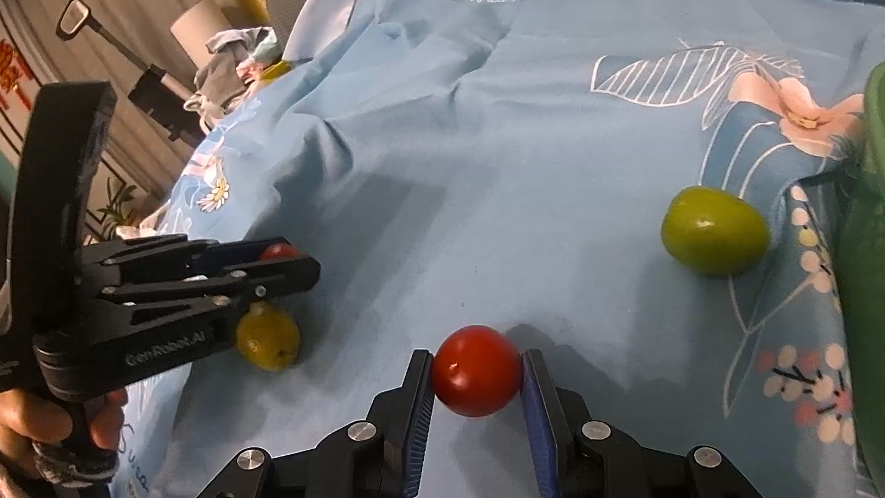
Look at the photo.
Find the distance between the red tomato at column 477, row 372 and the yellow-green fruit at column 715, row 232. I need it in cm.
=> It's about 9.5 cm.
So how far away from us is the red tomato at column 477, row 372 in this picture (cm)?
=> I'd estimate 10.6 cm.
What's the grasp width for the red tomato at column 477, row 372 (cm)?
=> Approximately 2.7 cm.
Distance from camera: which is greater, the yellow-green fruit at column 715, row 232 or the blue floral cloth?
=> The blue floral cloth, I'd say.
